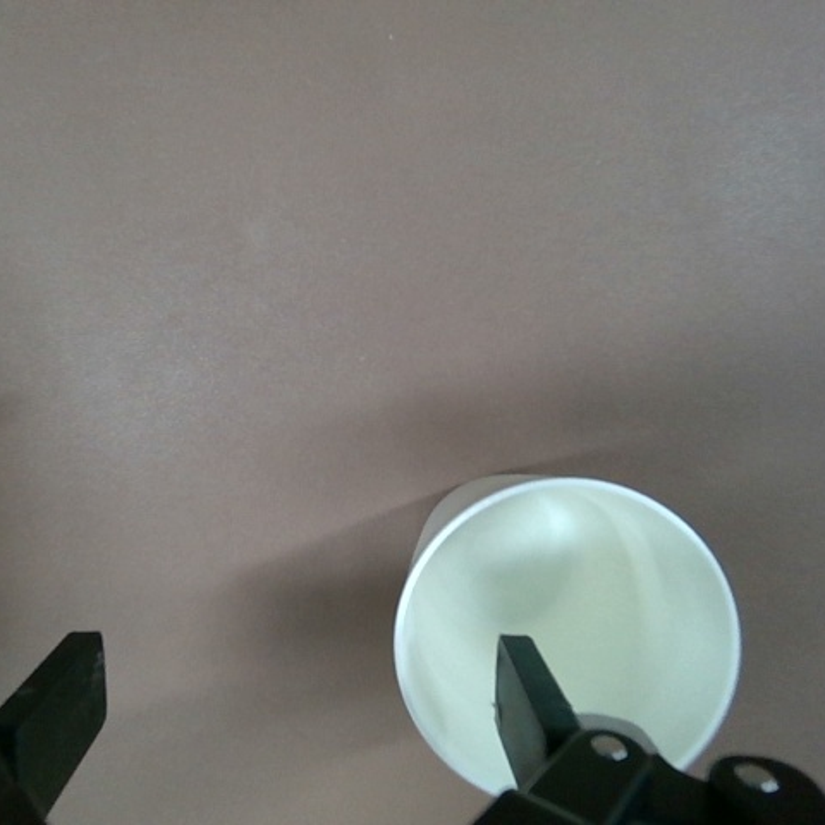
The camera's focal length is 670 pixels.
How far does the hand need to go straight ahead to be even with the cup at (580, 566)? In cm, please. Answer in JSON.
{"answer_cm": 6.1}

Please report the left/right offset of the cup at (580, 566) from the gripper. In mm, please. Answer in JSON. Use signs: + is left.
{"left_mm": -90}

